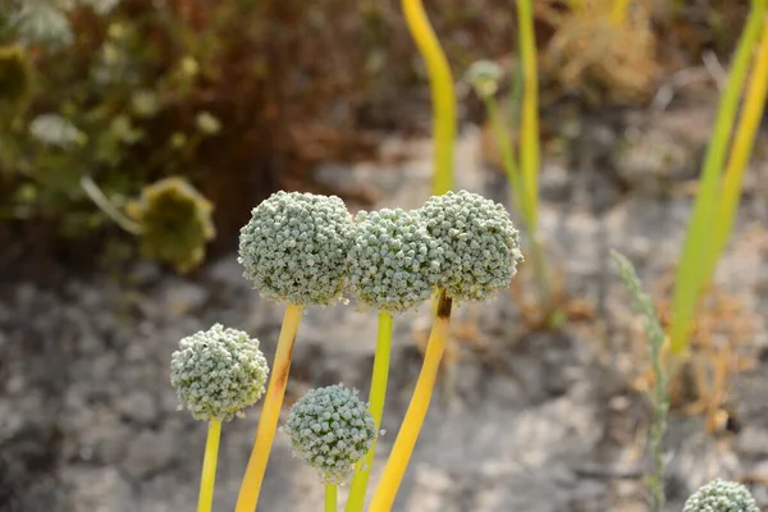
How far apart are the curved stem at (108, 206) and the yellow-green stem at (520, 197) in real space, point to point? Report lengths in feet. Reply in plain English. -> A string stretched from the curved stem at (108, 206) to the yellow-green stem at (520, 197) would measure 1.1ft.
